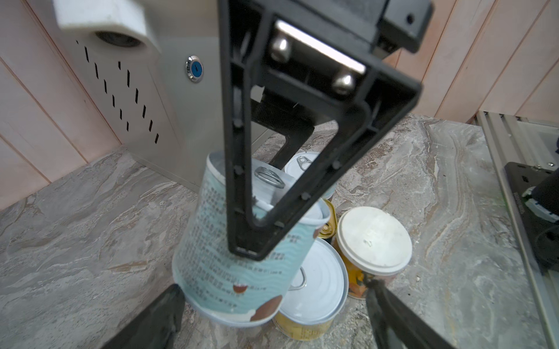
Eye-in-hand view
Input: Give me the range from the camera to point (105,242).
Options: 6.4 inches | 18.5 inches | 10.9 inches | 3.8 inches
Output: 10.9 inches
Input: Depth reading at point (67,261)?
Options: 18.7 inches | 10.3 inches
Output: 10.3 inches
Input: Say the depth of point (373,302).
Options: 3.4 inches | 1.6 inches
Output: 3.4 inches
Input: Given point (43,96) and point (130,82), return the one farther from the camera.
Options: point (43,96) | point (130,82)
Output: point (43,96)
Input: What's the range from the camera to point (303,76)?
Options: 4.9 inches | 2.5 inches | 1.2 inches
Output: 2.5 inches
